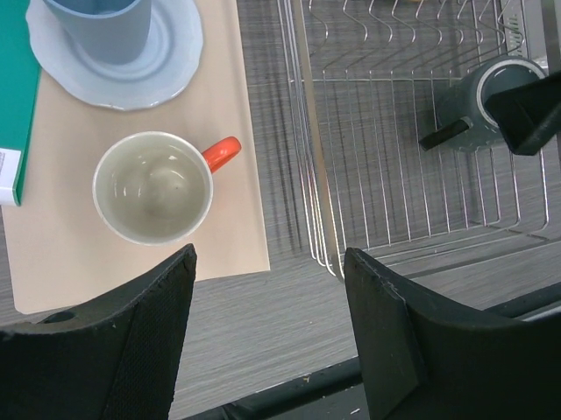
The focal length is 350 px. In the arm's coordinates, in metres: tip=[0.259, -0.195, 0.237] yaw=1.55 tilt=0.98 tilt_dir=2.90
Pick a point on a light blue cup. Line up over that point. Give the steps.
Light blue cup: at (110, 28)
Going straight down, the gripper lands at: (209, 243)
Error right in the image ~ -0.085 m
Error up in the image ~ 0.154 m
Image right, in the arm's axes = (cos(yaw), sin(yaw)) = (cos(1.55), sin(1.55)) = (0.021, 1.000)
Image up, in the arm's axes = (-sin(yaw), cos(yaw)) = (-1.000, 0.021)
Move = error right * image right + error up * image up = -0.085 * (0.021, 1.000) + 0.154 * (-1.000, 0.021) = (-0.156, -0.082) m
Goal = tip + move = (0.259, -0.195) + (-0.156, -0.082) = (0.103, -0.277) m
Length of the move = sqrt((-0.156)**2 + (-0.082)**2) = 0.176 m
Lined up already (within 0.02 m)? 0.176 >= 0.02, so no
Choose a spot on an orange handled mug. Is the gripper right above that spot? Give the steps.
Orange handled mug: at (152, 188)
Going straight down, the gripper lands at: (209, 243)
Error right in the image ~ -0.055 m
Error up in the image ~ 0.054 m
Image right, in the arm's axes = (cos(yaw), sin(yaw)) = (cos(1.55), sin(1.55)) = (0.021, 1.000)
Image up, in the arm's axes = (-sin(yaw), cos(yaw)) = (-1.000, 0.021)
Move = error right * image right + error up * image up = -0.055 * (0.021, 1.000) + 0.054 * (-1.000, 0.021) = (-0.055, -0.054) m
Goal = tip + move = (0.259, -0.195) + (-0.055, -0.054) = (0.204, -0.249) m
Length of the move = sqrt((-0.055)**2 + (-0.054)**2) = 0.077 m
Lined up (within 0.02 m)? 0.077 >= 0.02, so no
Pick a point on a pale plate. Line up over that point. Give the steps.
Pale plate: at (141, 83)
Going straight down, the gripper lands at: (209, 243)
Error right in the image ~ -0.068 m
Error up in the image ~ 0.151 m
Image right, in the arm's axes = (cos(yaw), sin(yaw)) = (cos(1.55), sin(1.55)) = (0.021, 1.000)
Image up, in the arm's axes = (-sin(yaw), cos(yaw)) = (-1.000, 0.021)
Move = error right * image right + error up * image up = -0.068 * (0.021, 1.000) + 0.151 * (-1.000, 0.021) = (-0.152, -0.065) m
Goal = tip + move = (0.259, -0.195) + (-0.152, -0.065) = (0.107, -0.260) m
Length of the move = sqrt((-0.152)**2 + (-0.065)**2) = 0.165 m
Lined up already (within 0.02 m)? 0.165 >= 0.02, so no
